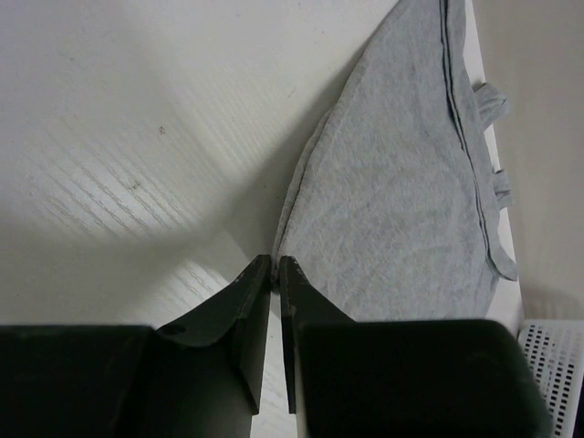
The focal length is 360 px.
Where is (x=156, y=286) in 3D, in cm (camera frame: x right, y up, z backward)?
(-5.4, -2.6, -14.8)

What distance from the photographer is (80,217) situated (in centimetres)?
12.5

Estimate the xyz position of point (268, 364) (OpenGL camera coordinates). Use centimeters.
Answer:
(-0.9, -7.9, -20.0)

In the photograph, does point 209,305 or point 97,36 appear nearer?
point 209,305

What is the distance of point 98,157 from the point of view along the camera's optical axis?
0.127 metres

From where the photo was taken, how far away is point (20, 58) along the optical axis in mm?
108

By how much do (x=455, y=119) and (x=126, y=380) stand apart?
0.353 metres

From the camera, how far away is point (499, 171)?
46.9 cm

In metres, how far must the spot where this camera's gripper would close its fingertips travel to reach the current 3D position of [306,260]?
0.054

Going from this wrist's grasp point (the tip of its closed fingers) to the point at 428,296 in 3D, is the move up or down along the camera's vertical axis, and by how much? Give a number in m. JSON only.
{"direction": "down", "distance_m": 0.051}

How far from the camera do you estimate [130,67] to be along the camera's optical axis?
0.131 meters

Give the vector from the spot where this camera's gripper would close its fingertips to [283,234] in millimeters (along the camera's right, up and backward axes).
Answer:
(4, 11, -39)

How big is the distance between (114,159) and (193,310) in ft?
0.242

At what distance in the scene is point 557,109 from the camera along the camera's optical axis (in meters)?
0.412

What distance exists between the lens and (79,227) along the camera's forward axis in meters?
0.125

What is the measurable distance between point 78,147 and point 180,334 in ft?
0.284

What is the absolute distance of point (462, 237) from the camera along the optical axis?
0.377 meters

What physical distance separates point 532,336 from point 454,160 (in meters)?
0.543

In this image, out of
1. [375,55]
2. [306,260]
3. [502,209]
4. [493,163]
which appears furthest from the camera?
[502,209]

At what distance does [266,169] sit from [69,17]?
3.92 inches

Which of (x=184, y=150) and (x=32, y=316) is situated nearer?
(x=32, y=316)

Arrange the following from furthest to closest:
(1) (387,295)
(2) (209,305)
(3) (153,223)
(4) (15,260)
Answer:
(1) (387,295) > (3) (153,223) > (4) (15,260) > (2) (209,305)

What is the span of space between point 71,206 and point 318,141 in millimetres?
127

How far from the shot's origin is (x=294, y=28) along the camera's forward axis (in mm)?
186

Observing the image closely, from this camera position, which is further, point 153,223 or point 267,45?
point 267,45

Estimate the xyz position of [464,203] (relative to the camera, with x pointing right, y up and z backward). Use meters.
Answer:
(0.185, 0.022, -0.365)

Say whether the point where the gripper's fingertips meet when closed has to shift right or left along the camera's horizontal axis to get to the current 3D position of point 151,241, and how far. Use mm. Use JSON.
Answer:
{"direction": "left", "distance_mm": 50}
